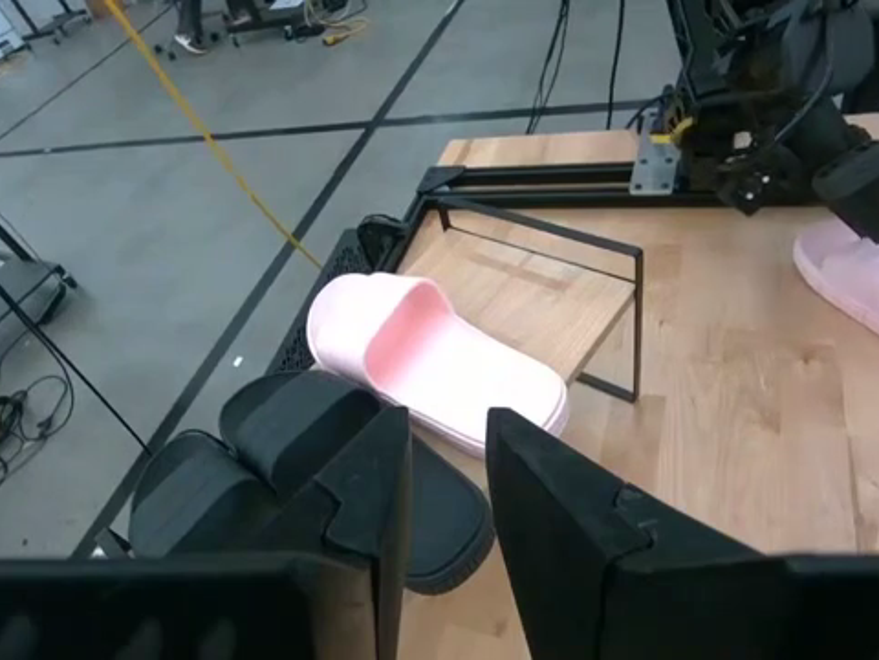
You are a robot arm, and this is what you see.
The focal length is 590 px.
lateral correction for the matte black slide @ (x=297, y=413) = left
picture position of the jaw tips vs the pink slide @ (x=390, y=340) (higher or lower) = lower
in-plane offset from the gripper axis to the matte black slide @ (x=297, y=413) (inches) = left: 3.2, down: 5.5
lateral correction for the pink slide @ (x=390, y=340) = left
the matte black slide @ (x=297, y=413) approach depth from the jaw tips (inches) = 10.9
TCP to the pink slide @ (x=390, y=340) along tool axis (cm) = 32.9
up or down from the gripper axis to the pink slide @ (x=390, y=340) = down
